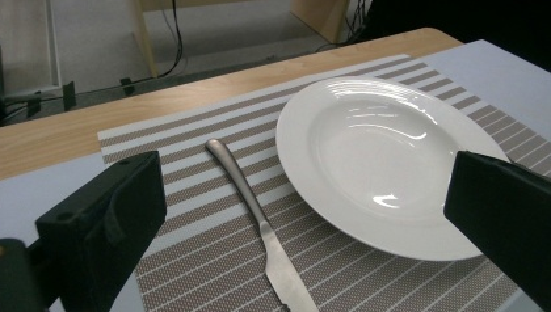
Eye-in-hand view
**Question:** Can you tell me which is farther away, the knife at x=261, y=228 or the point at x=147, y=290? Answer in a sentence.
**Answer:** Of the knife at x=261, y=228 and the point at x=147, y=290, the one sitting further away is the knife at x=261, y=228.

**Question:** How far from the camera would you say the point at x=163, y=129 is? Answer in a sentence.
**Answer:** The point at x=163, y=129 has a depth from the camera of 0.293 m.

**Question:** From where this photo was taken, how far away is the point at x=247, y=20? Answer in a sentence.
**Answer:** The photo places the point at x=247, y=20 at a depth of 2.153 m.

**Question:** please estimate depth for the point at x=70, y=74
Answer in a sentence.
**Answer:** The point at x=70, y=74 has a depth from the camera of 1.493 m.

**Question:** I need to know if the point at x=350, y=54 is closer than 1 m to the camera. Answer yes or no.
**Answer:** Yes

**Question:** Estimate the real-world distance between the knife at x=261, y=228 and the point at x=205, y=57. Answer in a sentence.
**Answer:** Going straight from the knife at x=261, y=228 to the point at x=205, y=57 covers 1.745 m.

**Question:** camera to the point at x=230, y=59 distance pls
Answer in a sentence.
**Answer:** Looking through the camera, the point at x=230, y=59 is about 1.775 m away.

